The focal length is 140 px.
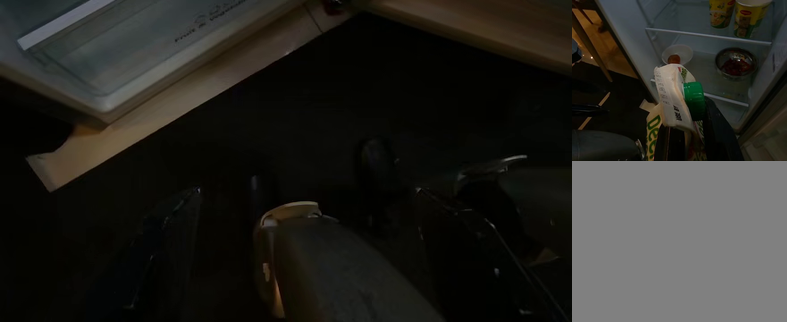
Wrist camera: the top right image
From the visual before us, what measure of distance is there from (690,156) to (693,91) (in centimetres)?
4.2

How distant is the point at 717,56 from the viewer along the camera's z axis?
1.876ft

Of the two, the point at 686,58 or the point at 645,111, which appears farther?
the point at 645,111

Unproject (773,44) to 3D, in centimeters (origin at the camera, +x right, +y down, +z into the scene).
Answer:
(26.3, -9.2, 38.1)

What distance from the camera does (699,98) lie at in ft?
0.27

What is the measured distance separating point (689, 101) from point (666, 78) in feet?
0.07

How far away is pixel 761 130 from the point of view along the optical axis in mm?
360

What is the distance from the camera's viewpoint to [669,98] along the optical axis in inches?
2.98

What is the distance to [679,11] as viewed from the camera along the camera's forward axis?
69.0 cm

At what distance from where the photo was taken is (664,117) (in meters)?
0.07

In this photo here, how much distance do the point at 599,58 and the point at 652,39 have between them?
588 mm

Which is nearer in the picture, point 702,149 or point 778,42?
point 702,149

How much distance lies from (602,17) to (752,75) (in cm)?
55.3

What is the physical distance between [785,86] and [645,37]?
0.50m

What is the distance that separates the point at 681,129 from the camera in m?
0.07

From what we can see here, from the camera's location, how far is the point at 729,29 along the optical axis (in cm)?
44.8

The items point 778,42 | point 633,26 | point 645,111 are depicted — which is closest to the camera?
point 778,42

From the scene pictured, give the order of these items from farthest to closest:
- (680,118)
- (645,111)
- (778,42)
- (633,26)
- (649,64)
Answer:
(645,111) > (649,64) > (633,26) > (778,42) > (680,118)

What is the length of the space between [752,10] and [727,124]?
14.34 inches

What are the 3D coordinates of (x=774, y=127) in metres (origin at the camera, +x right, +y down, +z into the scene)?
(0.227, 0.119, 0.322)

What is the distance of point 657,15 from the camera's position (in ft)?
1.93

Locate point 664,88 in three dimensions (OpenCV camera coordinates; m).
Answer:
(-0.009, 0.007, 0.081)

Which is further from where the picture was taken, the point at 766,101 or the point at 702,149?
the point at 766,101
